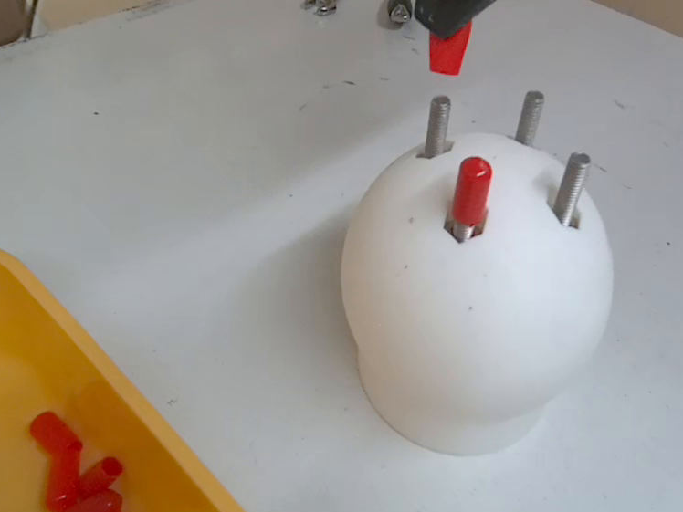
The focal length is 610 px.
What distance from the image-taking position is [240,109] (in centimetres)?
46.0

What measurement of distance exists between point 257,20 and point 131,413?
0.424 meters

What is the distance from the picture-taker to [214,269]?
0.353 metres

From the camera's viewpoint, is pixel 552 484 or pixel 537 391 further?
pixel 552 484

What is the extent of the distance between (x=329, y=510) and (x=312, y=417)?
4.2 centimetres

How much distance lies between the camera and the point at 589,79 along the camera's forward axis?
20.18 inches

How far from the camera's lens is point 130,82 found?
0.479 meters

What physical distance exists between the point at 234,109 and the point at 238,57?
74mm

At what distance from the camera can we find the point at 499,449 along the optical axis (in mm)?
281

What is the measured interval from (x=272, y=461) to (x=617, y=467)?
15.7 centimetres

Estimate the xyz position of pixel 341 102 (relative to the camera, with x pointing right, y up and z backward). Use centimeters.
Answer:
(0.2, 11.3, -47.3)

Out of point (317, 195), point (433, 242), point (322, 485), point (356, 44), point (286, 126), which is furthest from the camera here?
point (356, 44)

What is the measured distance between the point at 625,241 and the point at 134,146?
1.085ft

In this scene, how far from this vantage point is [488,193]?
0.227m

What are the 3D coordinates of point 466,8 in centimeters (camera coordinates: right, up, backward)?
(4.8, 8.8, -22.3)

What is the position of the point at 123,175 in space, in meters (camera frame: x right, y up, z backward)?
(-0.137, 0.049, -0.407)

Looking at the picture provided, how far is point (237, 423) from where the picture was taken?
11.42 inches

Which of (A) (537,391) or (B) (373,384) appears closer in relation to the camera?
(A) (537,391)

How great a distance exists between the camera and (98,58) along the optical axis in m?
0.501

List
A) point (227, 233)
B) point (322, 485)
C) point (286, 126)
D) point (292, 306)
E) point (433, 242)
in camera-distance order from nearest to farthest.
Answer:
point (433, 242)
point (322, 485)
point (292, 306)
point (227, 233)
point (286, 126)

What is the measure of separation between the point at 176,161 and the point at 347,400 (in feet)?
0.675

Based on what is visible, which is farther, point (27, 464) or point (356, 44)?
point (356, 44)

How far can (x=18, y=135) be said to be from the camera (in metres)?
0.430
